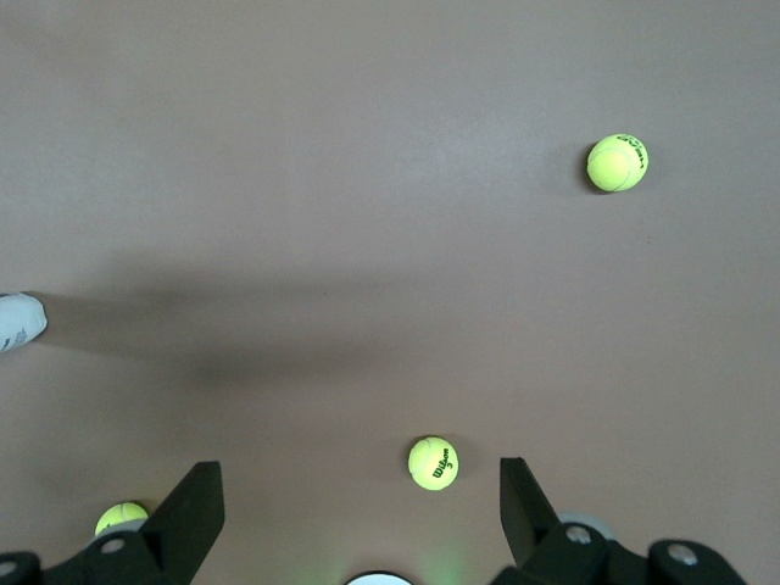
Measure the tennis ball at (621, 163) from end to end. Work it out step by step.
Real span ≈ 6.5 cm
Edges: (588, 163), (647, 163)
Span in pixels = 647 − 588 = 59 px
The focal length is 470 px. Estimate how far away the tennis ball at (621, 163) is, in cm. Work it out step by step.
Distance = focal length × real span ÷ span in pixels = 470 × 6.5 ÷ 59 = 51.8 cm
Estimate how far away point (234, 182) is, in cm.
61.8
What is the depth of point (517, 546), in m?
0.130
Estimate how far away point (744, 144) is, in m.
0.589
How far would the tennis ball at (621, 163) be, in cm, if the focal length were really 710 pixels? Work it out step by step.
Distance = focal length × real span ÷ span in pixels = 710 × 6.5 ÷ 59 = 78.2 cm
